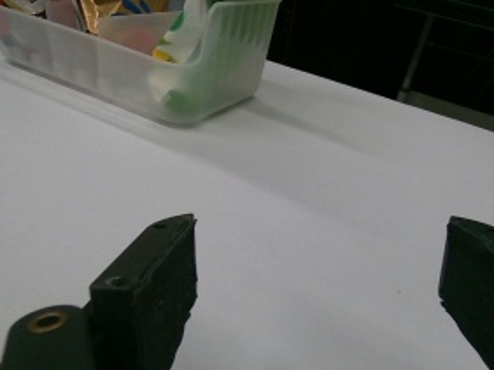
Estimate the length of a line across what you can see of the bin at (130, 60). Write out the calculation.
Real size: about 22.7 cm
Edge pixels: (13, 62), (265, 62)
Size in pixels = 265 - 13 = 252 px
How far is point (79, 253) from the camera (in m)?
0.179
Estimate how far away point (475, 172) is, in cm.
32.2
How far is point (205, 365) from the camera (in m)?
0.144
